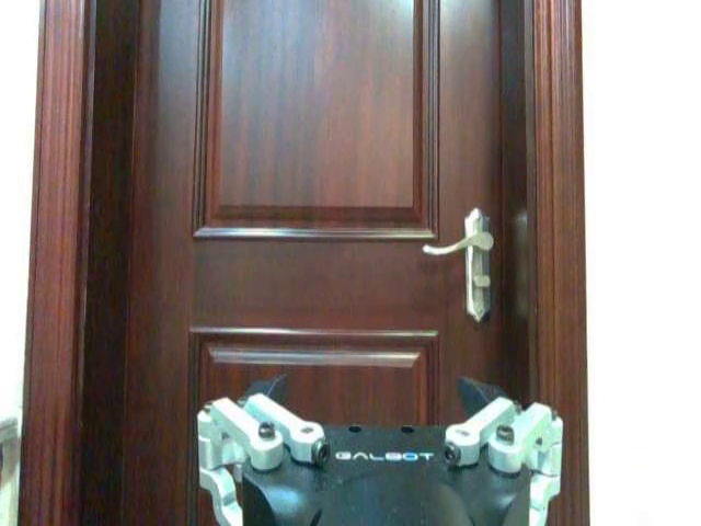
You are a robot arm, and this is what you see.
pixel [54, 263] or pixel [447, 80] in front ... Pixel [54, 263].
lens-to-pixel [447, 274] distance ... 24.5 in.
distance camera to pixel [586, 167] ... 20.9 in.
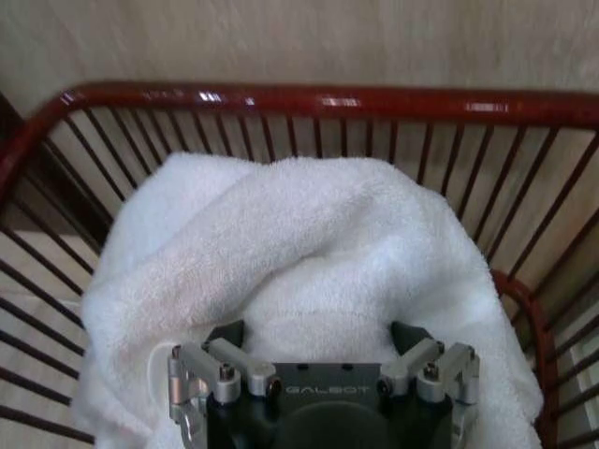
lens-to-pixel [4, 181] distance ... 8.1 in.
